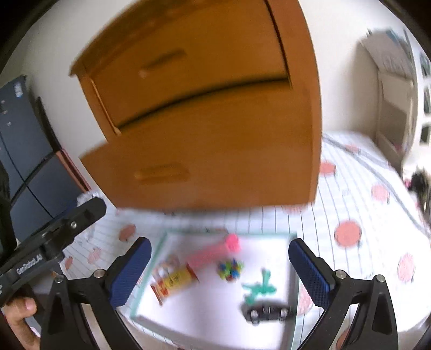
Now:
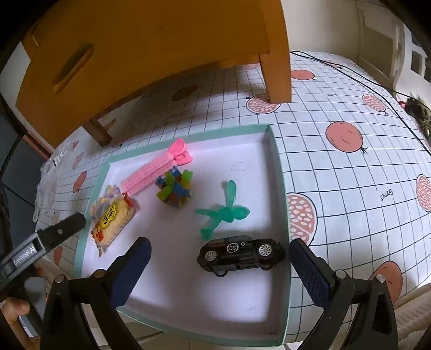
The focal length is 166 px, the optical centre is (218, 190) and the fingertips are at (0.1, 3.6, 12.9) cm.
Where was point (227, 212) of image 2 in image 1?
[263, 288]
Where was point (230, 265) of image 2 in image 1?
[264, 319]
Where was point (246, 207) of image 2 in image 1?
[275, 286]
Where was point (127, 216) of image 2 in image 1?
[191, 282]
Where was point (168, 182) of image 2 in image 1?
[227, 267]
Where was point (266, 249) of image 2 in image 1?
[284, 312]
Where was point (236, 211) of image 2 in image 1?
[268, 288]
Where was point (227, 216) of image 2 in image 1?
[263, 290]
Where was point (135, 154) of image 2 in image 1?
[193, 234]
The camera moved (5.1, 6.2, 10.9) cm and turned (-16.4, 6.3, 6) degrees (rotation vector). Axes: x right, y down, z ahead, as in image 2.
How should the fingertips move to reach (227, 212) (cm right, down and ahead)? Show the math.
Same point in image 1: (263, 288)
Lens distortion: too large to triangulate
Depth ≈ 17.1 cm
Right of the camera = (x - centre x) · depth / focal length = (227 - 218) · 17.1 / 166 = 0.9 cm
Down from the camera = (y - centre y) · depth / focal length = (212 - 190) · 17.1 / 166 = 2.3 cm
From the fingertips = (right, down, depth) - fingertips = (0.9, 2.3, 17.1) - (0.1, 3.6, 12.9) = (0.8, -1.3, 4.2) cm
If I closed now, would that point be between the fingertips? no
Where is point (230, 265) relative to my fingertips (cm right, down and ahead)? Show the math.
Same point in image 1: (264, 319)
Lens distortion: too large to triangulate
Depth ≈ 12.9 cm
Right of the camera ≈ 1.0 cm
Down from the camera ≈ 6.3 cm
From the fingertips = (right, down, depth) - fingertips = (1.0, 6.3, 12.9) - (0.1, 3.6, 12.9) = (0.9, 2.7, 0.0) cm
If I closed now, would that point be between the fingertips? no
